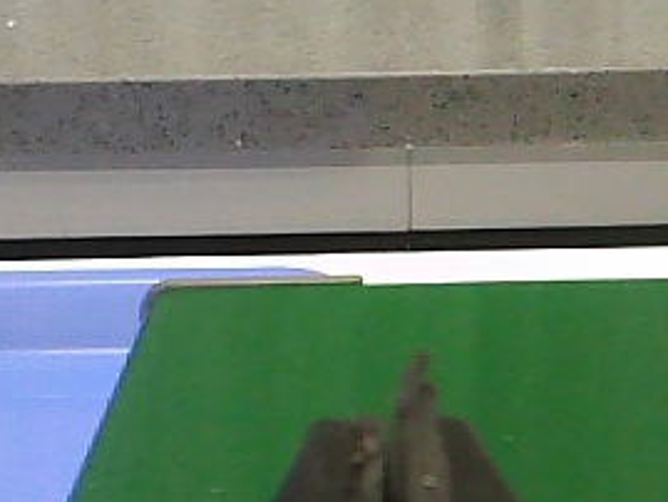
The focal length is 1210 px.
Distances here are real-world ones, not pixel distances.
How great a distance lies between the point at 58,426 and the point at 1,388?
0.138 feet

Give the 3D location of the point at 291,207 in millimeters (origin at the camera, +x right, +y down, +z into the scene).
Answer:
(-22, -22, 629)

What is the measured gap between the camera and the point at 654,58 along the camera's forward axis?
23.20 inches

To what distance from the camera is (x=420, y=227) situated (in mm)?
632

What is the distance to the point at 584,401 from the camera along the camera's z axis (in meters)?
0.366

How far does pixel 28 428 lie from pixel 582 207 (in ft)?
0.978

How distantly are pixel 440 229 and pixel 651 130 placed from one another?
0.119m

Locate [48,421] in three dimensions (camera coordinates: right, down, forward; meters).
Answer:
(-0.112, 0.067, 0.487)

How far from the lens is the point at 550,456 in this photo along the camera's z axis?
1.117 ft

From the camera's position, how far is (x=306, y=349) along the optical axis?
1.318 feet

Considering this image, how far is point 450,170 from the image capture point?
614mm

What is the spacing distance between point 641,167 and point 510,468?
1.024 ft

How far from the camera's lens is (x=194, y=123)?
60.0 cm

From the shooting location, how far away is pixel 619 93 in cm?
58.4

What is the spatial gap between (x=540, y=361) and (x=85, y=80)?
0.983 feet

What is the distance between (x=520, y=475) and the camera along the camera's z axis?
0.333 metres

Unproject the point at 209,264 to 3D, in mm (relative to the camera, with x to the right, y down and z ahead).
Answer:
(-62, 7, 617)
